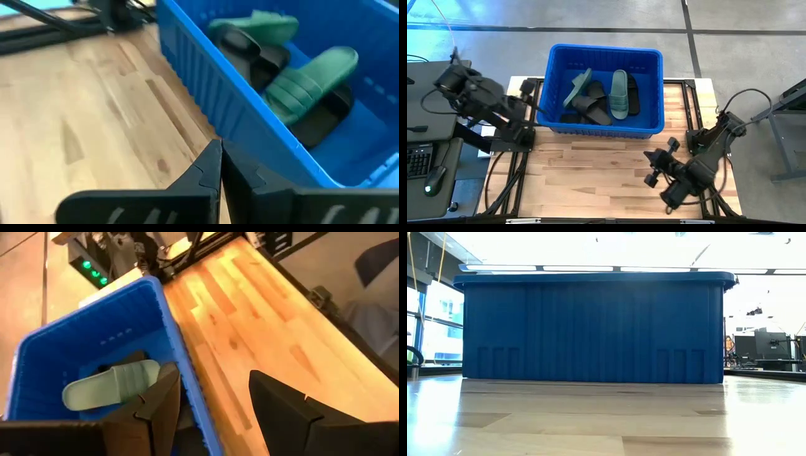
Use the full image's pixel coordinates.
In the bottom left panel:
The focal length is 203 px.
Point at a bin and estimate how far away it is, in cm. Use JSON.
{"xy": [74, 338], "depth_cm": 60.6}
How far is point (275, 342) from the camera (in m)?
0.561
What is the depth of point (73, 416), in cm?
59.5
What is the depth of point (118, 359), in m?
0.686
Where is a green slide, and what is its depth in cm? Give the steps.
Location: (112, 384)
Endpoints: (64, 405), (160, 367)
Size in pixels = √((160 - 64)² + (405 - 367)²) = 103 px
True size ≈ 28.6 cm
Distance from the camera = focal length × true size / size in pixels = 203 × 28.6 / 103 = 56.4 cm
